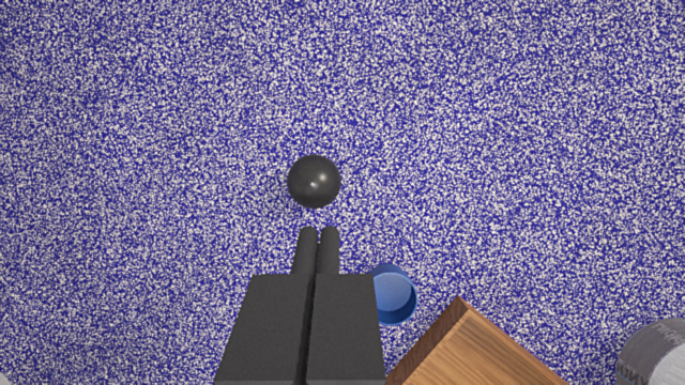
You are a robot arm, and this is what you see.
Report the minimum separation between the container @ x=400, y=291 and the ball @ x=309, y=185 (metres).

0.061

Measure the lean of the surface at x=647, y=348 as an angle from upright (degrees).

0

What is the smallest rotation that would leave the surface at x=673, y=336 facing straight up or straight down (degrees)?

90

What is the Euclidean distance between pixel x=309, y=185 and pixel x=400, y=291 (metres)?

0.111

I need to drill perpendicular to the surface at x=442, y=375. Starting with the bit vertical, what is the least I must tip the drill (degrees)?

0

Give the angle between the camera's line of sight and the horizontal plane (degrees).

85

